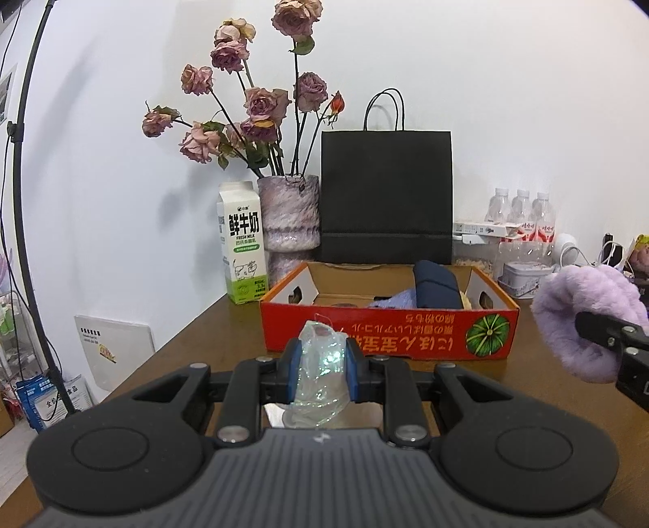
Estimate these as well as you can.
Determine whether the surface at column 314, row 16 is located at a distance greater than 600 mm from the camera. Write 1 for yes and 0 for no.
0

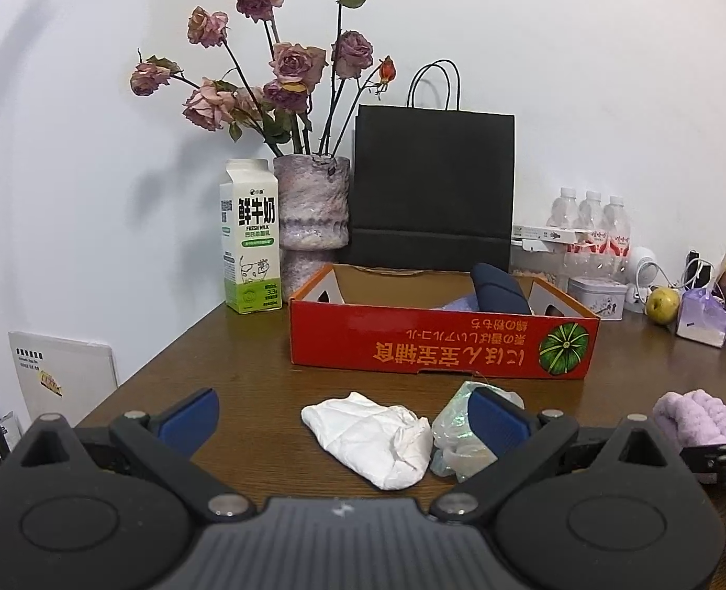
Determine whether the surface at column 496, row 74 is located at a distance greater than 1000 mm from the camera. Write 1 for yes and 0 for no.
0

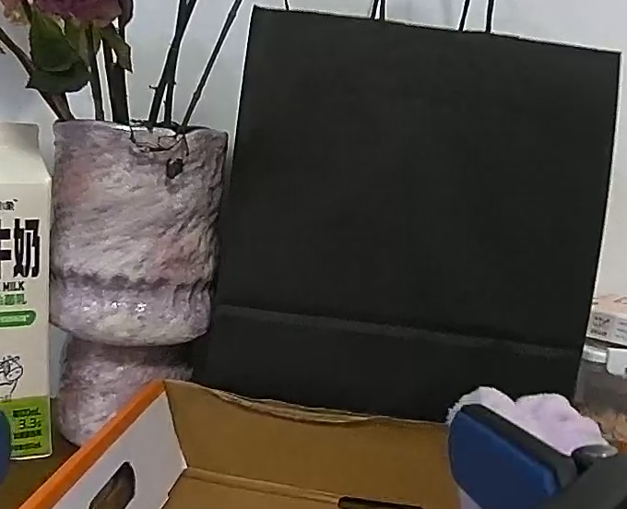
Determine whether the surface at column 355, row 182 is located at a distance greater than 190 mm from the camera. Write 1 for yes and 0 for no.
1

